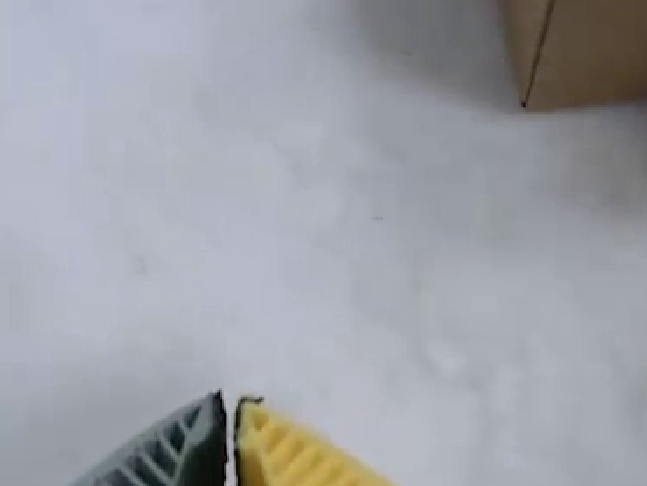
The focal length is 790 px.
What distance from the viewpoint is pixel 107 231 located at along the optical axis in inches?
7.54

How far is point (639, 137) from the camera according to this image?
0.613ft

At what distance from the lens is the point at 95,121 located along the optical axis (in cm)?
20.4

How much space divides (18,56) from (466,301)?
137mm

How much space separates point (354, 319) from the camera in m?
0.178

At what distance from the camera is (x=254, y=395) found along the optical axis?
0.173 metres

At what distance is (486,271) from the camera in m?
0.179

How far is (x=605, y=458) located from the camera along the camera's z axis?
162 millimetres

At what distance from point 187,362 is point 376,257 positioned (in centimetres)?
5.0

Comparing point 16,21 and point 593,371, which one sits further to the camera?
point 16,21

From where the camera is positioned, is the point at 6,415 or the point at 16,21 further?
the point at 16,21

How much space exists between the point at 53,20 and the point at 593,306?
15.9 centimetres

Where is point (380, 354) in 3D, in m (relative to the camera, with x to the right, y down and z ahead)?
(0.013, 0.025, 0.174)

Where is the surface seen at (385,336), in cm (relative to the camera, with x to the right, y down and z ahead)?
(1.4, 2.1, 17.5)

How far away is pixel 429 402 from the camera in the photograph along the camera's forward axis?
16.9 cm

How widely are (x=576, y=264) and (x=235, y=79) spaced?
95 millimetres

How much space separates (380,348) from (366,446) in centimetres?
2.2

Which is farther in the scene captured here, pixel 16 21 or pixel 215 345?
pixel 16 21

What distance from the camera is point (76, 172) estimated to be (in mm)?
199

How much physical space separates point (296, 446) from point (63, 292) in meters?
0.094

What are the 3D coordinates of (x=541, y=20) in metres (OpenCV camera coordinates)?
(0.042, -0.043, 0.158)
